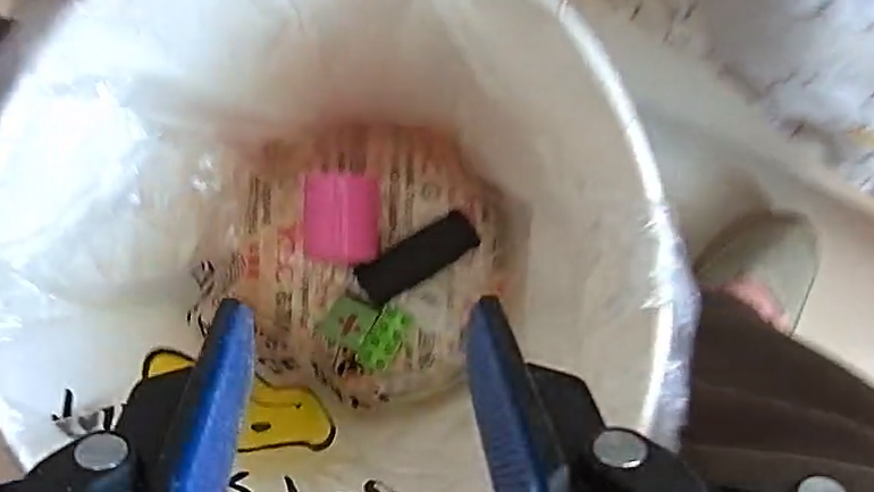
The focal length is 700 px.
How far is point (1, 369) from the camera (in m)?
0.225
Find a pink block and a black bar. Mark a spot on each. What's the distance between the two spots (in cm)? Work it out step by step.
Pink block: at (337, 215), depth: about 43.8 cm
Black bar: at (417, 270), depth: about 46.3 cm
Offset in the image plane: about 6.6 cm
Depth offset = 46.3 - 43.8 = 2.5 cm
Straight-line distance = sqrt(offset in the image plane^2 + depth offset^2) = sqrt(6.6^2 + 2.5^2) = 7.1 cm
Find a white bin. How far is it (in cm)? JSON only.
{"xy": [45, 133], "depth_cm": 25.0}
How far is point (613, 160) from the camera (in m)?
0.219
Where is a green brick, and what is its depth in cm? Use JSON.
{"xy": [376, 339], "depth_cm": 46.1}
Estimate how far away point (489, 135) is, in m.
0.368
